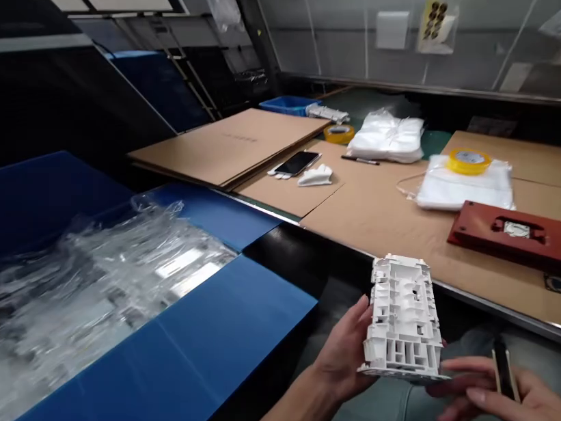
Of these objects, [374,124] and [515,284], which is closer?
[515,284]

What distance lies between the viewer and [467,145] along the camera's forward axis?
1.837 ft

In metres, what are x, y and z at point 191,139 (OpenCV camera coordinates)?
(-0.307, -0.349, 0.951)

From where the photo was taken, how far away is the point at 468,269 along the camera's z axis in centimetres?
31.9

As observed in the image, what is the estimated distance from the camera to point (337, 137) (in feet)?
2.45

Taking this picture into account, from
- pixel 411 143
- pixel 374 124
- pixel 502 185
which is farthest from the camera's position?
pixel 374 124

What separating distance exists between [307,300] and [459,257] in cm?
29.7

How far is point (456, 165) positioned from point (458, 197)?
156 millimetres

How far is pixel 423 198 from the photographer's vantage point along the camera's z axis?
449mm

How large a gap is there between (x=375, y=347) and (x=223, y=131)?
101.0cm

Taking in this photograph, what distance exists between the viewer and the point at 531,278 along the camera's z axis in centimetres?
26.8

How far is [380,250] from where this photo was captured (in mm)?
409

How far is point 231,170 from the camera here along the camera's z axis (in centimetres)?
69.7

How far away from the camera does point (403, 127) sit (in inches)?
24.18

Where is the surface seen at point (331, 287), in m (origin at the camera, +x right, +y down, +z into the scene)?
(0.189, 0.384, 0.837)

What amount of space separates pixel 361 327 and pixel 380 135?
0.63 metres

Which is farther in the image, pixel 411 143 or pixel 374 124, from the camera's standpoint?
pixel 374 124

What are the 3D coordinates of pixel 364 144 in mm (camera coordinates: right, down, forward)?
(235, -258, 595)

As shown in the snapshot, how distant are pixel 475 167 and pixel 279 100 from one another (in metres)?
0.98

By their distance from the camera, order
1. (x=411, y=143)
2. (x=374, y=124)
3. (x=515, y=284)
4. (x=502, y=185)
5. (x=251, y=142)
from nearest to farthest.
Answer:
(x=515, y=284), (x=502, y=185), (x=411, y=143), (x=374, y=124), (x=251, y=142)

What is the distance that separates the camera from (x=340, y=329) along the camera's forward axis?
262 mm

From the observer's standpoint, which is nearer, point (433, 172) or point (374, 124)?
point (433, 172)

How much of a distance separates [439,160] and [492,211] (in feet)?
1.00
